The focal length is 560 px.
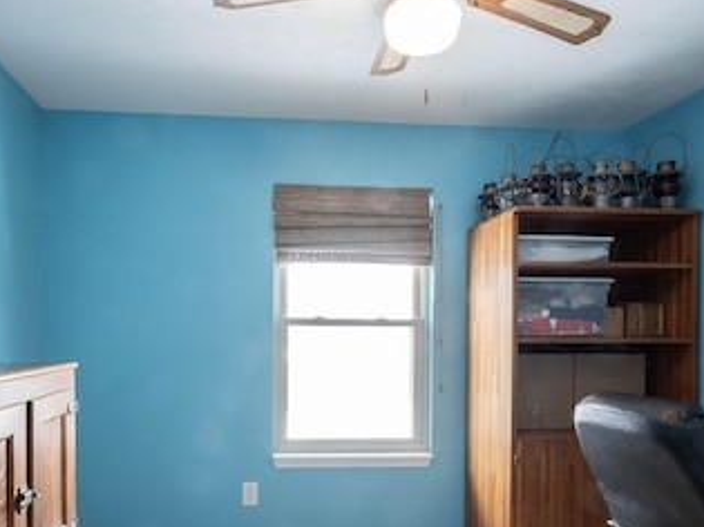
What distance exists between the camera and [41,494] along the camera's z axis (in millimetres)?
1376

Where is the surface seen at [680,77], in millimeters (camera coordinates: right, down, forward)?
(1494, -833, 2903)

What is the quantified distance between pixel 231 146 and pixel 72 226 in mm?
958

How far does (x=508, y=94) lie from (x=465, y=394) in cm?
157

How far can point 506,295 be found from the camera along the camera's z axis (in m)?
2.74

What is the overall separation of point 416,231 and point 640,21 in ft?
4.38

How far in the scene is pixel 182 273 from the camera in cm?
301

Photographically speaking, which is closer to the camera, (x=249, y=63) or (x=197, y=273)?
(x=249, y=63)

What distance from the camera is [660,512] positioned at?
138 centimetres

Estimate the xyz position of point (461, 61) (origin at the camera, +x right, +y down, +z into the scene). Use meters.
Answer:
(0.45, -0.85, 2.63)

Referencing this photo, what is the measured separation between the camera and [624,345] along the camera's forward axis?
3073mm

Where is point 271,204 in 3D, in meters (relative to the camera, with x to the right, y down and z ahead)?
(-0.46, -0.31, 3.12)

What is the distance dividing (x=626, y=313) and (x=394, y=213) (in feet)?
4.24

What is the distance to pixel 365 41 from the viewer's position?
94.8 inches

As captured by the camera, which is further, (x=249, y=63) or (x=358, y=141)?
(x=358, y=141)

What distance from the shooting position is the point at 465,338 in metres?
3.21

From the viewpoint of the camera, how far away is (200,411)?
2.93m

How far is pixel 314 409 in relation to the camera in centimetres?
311

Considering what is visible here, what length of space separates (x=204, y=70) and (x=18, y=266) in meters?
1.28

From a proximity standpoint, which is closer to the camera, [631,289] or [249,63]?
[249,63]

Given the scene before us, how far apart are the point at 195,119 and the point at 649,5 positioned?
82.4 inches
